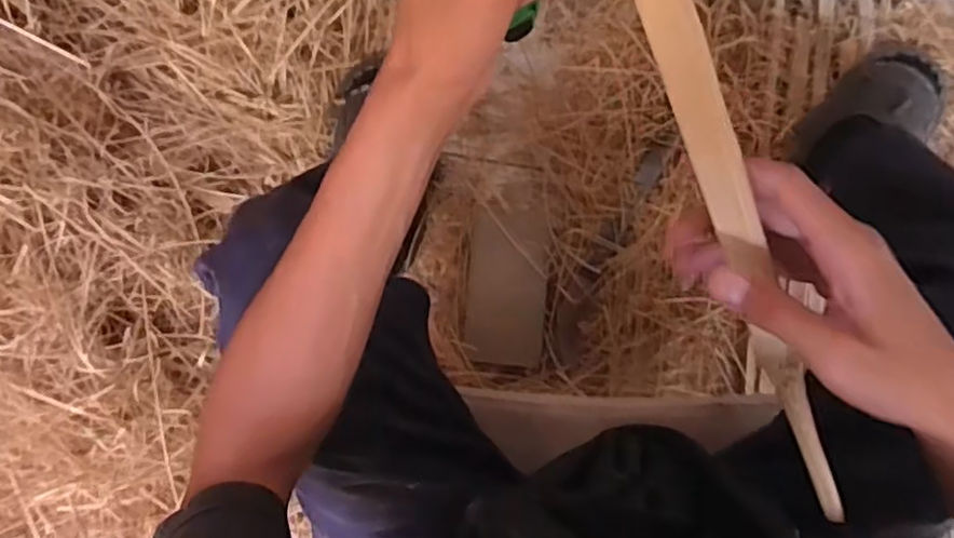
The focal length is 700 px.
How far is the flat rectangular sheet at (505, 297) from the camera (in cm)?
94.5
